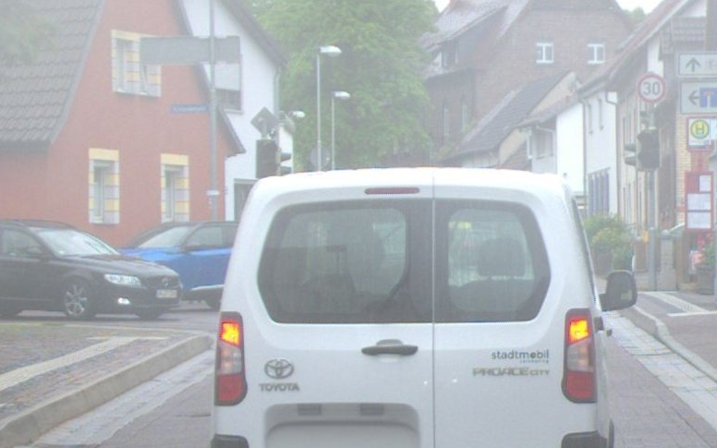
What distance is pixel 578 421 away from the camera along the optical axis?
530 inches

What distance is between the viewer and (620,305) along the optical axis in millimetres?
13911

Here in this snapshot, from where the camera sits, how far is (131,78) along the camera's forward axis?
60680mm

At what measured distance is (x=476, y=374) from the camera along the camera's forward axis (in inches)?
531

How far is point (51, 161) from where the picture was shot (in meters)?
58.7

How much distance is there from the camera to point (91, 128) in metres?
59.1

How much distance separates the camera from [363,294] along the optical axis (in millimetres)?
13590

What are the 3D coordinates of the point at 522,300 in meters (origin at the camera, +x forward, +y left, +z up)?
(13.50, -0.70, -0.32)

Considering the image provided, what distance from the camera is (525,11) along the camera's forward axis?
44.2 ft

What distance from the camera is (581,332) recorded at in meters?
13.3

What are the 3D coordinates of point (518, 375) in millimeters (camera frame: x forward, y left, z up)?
(13481, -685, -641)
